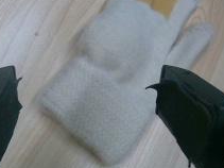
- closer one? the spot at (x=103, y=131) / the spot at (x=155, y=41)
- The spot at (x=103, y=131)
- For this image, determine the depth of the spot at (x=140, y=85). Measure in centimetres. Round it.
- 20 centimetres
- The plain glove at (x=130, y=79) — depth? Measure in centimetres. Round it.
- 19 centimetres
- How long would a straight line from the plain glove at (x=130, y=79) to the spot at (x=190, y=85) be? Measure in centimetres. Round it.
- 10 centimetres
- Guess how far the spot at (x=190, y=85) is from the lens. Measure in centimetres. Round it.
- 9 centimetres
